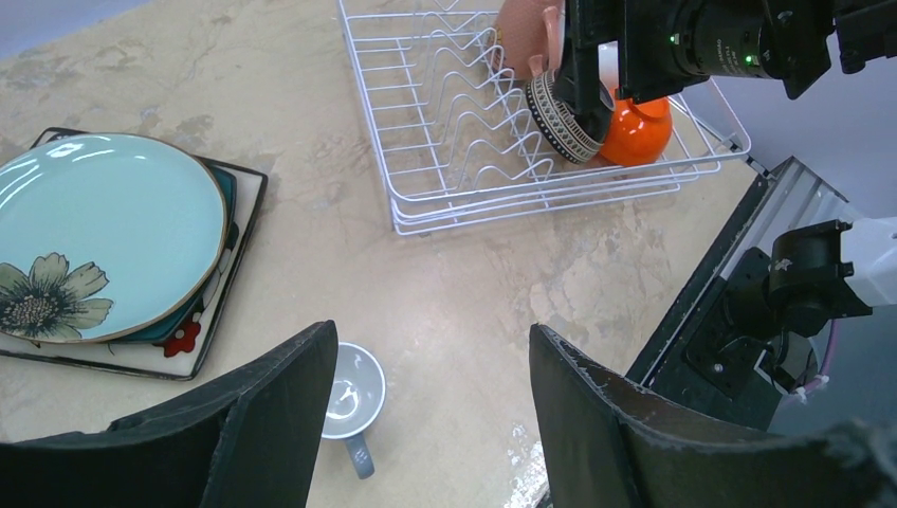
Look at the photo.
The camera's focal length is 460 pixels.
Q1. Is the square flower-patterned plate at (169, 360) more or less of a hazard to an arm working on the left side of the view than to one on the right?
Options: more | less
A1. more

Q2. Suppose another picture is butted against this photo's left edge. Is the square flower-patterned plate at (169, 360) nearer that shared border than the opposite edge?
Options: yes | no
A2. yes

